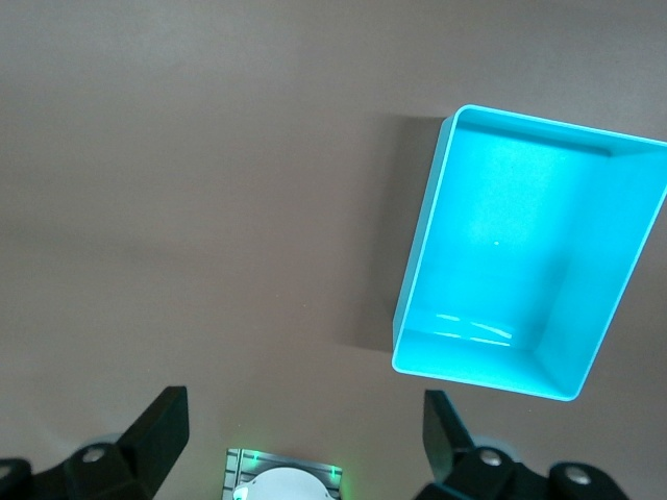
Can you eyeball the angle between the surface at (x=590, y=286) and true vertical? about 1 deg
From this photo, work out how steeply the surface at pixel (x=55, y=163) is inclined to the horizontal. about 0 deg
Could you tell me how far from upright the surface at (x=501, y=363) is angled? about 1 deg
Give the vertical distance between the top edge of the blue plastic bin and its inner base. about 0.102m
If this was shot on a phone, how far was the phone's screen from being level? about 17 deg
